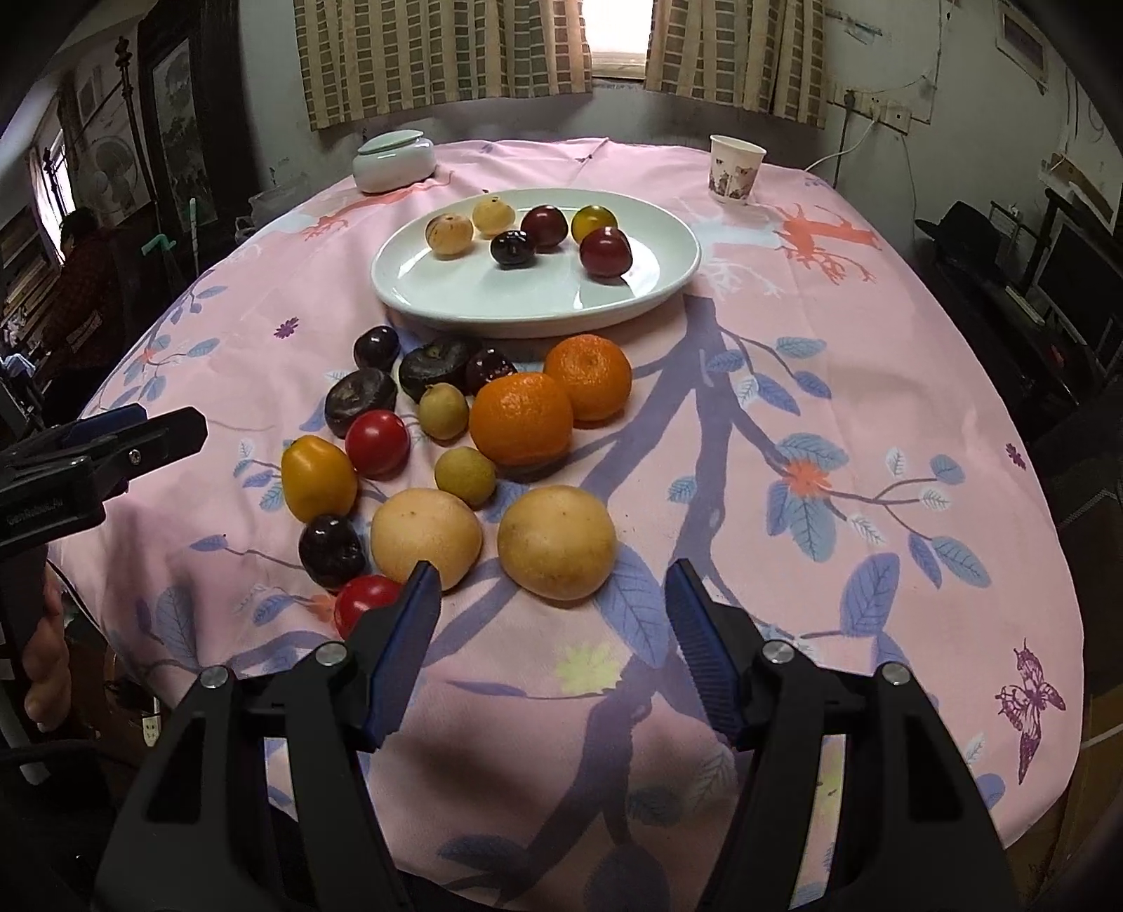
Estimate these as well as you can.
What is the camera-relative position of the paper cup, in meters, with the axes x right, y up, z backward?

0.214, 0.357, -0.392

